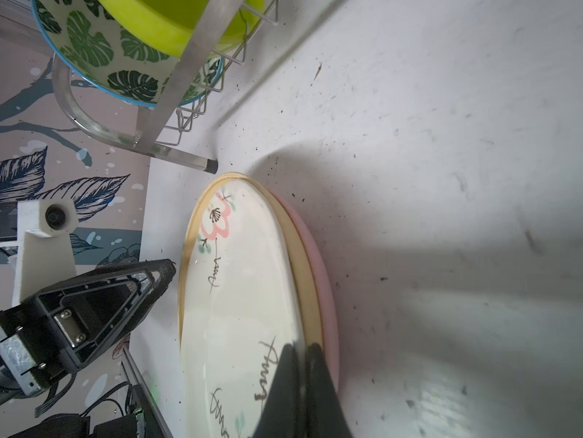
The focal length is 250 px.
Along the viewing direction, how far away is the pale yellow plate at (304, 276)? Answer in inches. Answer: Approximately 4 inches.
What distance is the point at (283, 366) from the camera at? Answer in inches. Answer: Approximately 3 inches.
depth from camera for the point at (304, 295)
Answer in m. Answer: Approximately 0.11 meters.
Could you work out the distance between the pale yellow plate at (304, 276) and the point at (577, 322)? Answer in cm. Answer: Approximately 9 centimeters.
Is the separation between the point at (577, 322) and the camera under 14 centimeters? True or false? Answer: True.
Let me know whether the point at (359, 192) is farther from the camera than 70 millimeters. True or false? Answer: True.
